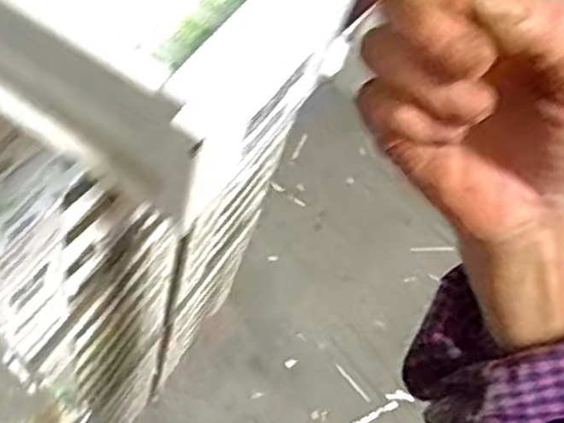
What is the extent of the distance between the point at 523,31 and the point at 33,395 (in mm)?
328

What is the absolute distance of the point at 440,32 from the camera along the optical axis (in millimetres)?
246

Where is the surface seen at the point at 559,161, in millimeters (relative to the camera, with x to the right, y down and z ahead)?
(95, -17, 280)

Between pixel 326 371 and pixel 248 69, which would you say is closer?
pixel 248 69

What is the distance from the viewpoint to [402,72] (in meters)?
0.263

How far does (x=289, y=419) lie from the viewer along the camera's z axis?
145.5cm

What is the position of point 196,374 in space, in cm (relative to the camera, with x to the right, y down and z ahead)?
(-18.4, 34.3, 143.8)

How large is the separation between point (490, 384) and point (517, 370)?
0.045 ft

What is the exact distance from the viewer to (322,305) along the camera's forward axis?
159.8 centimetres

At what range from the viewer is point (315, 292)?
1617 mm

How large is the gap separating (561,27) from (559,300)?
5.24 inches

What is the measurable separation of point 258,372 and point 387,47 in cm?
129.5

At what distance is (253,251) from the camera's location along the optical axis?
5.352 feet

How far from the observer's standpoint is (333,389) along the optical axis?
4.934 feet

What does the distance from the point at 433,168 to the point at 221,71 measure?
14.0 cm

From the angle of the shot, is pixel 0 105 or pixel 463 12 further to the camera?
pixel 463 12

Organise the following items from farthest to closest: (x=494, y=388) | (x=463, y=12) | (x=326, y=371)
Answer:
(x=326, y=371) > (x=494, y=388) > (x=463, y=12)

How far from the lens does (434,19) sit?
248 millimetres

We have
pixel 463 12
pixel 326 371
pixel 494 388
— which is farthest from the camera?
pixel 326 371

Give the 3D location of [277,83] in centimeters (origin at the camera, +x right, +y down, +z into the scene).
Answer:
(-0.3, -3.6, 20.0)

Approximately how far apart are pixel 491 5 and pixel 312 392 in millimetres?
1332

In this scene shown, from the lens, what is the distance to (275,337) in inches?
60.63
